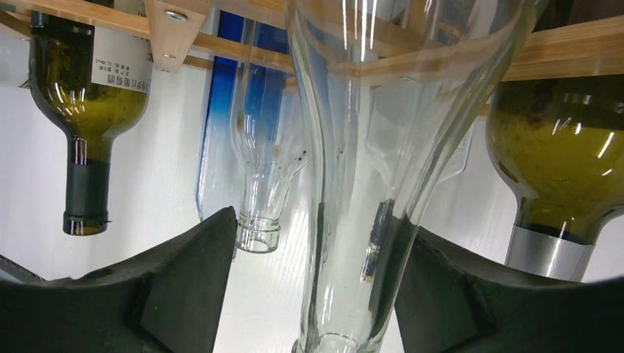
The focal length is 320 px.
Relative to the olive bottle at [560, 169], is steering to the right a move toward or away from it?
toward
With 12 o'clock as straight ahead, which is closer to the direction of the rack at [566, 51] for a viewer at the camera looking where it looks: 9 o'clock or 3 o'clock?
3 o'clock
